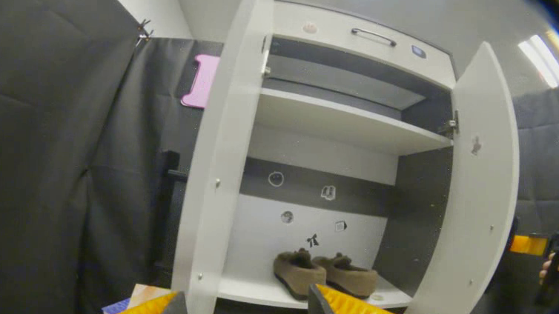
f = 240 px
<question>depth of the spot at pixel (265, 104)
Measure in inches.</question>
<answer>Around 19.5 in.</answer>
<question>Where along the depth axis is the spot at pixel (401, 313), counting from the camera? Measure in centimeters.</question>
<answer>Around 40.7 cm.</answer>
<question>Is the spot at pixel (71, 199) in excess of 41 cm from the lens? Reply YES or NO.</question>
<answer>YES.</answer>
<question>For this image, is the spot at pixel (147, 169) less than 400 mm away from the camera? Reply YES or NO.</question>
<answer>NO.</answer>
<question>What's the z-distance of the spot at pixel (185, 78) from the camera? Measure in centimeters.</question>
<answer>Around 104.3 cm.</answer>
